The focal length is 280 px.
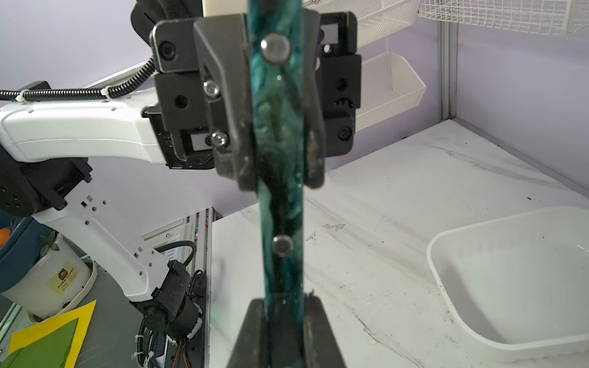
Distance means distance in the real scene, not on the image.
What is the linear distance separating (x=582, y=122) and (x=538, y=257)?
24.0 cm

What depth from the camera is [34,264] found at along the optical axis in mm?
604

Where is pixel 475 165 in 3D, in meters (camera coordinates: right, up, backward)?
(0.398, 0.043, -0.635)

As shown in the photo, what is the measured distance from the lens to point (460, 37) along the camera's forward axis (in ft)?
2.191

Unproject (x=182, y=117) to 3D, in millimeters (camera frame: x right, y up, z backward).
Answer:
(-61, 34, -145)

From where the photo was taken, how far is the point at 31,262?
0.594 metres

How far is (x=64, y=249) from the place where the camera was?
66.4 cm

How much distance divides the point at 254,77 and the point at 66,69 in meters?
0.688

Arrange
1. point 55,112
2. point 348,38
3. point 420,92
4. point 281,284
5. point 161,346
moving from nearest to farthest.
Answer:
point 281,284 → point 348,38 → point 55,112 → point 161,346 → point 420,92

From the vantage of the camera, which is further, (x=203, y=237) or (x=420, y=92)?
(x=203, y=237)

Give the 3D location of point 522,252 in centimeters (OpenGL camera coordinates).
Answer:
(36.0, -9.8, -47.4)

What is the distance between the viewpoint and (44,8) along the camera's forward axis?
0.473 metres

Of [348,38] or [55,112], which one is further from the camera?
[55,112]

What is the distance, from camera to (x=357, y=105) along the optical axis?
0.158m

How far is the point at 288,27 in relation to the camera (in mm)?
58

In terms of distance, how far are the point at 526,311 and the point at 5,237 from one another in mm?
1029

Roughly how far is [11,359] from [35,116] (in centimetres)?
65.6

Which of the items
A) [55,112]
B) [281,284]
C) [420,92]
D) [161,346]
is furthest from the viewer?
[420,92]

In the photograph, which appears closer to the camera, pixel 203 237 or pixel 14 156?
pixel 14 156

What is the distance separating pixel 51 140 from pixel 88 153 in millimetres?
39

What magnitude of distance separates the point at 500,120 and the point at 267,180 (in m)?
0.774

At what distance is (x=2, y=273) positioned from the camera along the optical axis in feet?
1.786

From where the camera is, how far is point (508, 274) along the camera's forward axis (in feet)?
1.506
